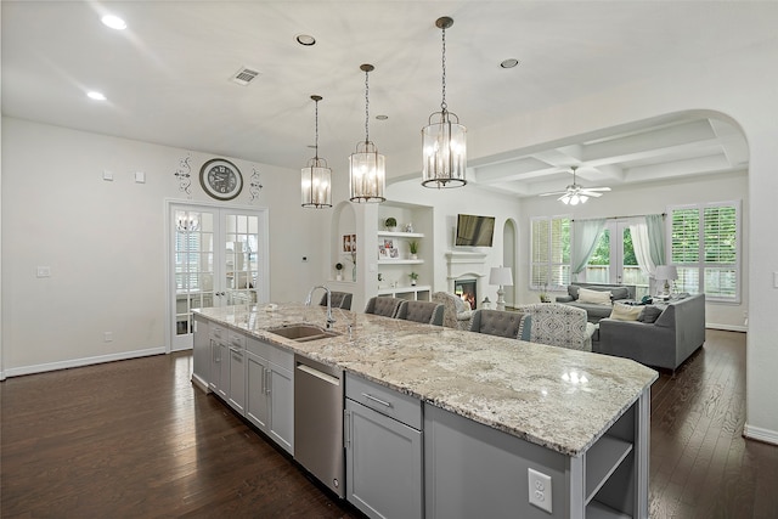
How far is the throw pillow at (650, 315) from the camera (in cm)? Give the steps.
Endpoints: (655, 305), (646, 323)
Real span ≈ 24.3 cm
Span in pixels = √((655 − 646)² + (323 − 305)²) = 20 px
Focal length ≈ 380 px
Distance = focal length × real span ÷ span in pixels = 380 × 24.3 ÷ 20 = 461.7 cm
